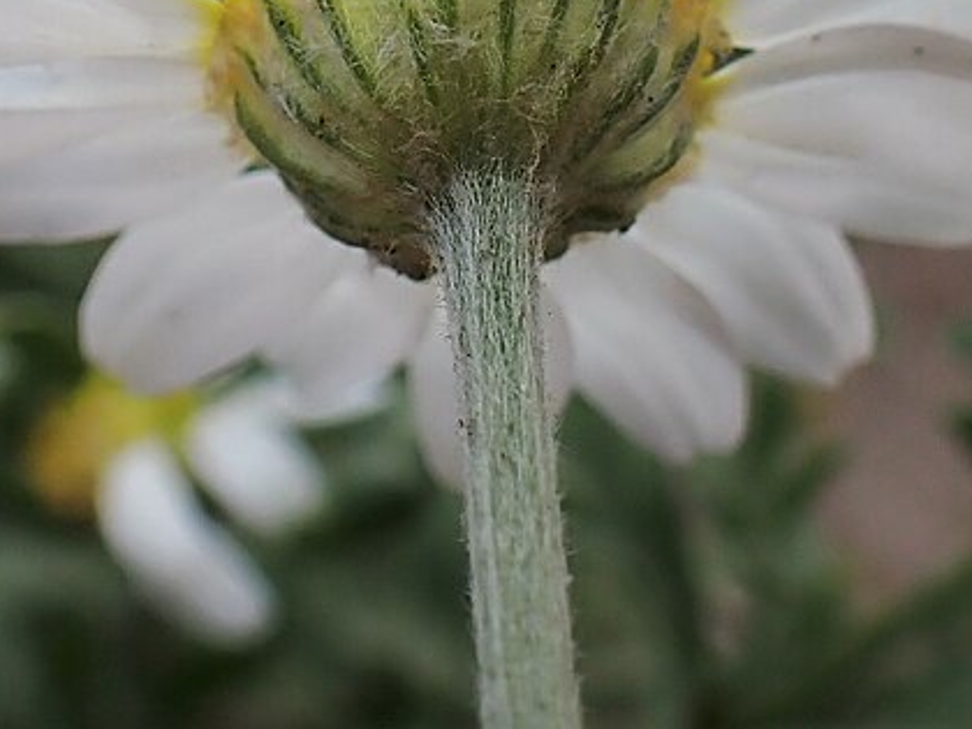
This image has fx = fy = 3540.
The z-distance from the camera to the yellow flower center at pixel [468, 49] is 83 mm.
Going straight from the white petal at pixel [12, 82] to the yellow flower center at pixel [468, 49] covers 12 mm.
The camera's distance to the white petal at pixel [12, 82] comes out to 87 mm.
